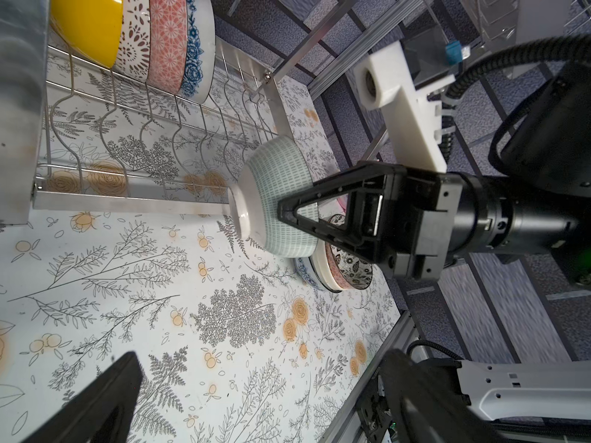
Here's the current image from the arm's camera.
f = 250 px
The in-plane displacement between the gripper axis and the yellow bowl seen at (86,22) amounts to 15.4 cm to the left and 13.6 cm up.
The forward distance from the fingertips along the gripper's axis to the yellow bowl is 21.1 cm.
